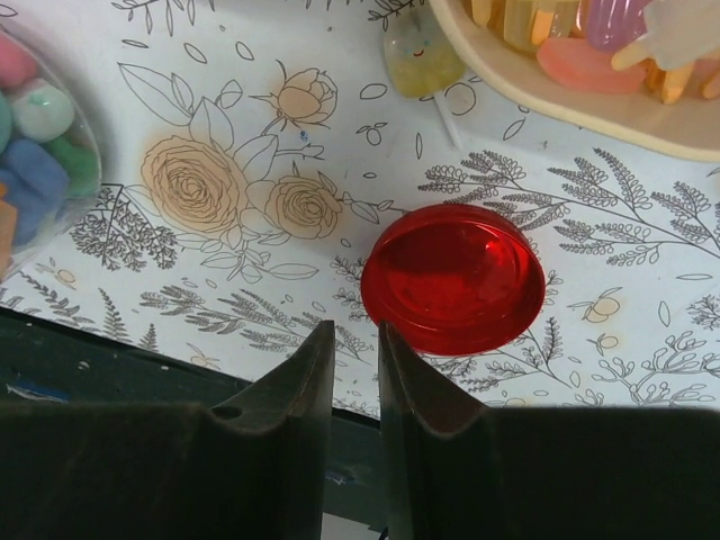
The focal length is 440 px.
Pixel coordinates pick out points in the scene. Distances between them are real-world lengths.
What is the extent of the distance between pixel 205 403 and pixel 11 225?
163 millimetres

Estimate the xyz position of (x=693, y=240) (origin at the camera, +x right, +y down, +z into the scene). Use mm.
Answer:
(111, -12, 146)

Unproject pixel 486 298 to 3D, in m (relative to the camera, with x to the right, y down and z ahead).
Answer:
(0.049, 0.009, 0.173)

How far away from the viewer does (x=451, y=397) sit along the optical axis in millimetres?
83

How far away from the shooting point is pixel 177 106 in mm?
143

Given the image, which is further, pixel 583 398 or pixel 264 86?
pixel 583 398

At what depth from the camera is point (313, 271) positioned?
17.9 centimetres

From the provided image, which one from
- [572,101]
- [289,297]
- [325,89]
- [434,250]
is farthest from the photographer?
[289,297]

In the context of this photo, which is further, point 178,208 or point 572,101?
point 178,208

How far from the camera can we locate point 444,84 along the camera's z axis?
0.122 metres

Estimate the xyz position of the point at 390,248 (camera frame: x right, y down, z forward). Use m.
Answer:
(0.011, -0.010, 0.160)

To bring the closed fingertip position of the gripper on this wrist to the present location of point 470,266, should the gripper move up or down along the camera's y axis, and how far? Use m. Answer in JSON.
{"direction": "up", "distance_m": 0.022}

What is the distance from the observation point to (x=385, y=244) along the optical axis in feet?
0.496

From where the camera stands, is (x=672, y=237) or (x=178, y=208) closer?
(x=672, y=237)

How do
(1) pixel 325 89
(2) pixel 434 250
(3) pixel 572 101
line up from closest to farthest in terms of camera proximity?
1. (3) pixel 572 101
2. (1) pixel 325 89
3. (2) pixel 434 250

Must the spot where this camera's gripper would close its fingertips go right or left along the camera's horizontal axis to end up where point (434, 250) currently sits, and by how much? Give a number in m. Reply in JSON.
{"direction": "right", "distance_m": 0.028}

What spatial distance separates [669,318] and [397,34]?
145 millimetres

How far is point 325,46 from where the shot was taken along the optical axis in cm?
12.6

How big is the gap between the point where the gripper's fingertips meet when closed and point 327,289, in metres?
0.039

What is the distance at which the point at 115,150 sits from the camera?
0.157 m

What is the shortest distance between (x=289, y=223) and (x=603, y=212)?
0.109 m

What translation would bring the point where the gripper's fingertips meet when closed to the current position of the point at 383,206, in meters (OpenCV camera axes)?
(0.009, -0.043, 0.006)

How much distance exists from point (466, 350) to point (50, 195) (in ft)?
0.499

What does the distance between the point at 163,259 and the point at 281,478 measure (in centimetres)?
14.5

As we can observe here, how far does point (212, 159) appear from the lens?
0.503 ft

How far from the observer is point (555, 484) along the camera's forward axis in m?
0.031

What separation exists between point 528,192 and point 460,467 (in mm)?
118
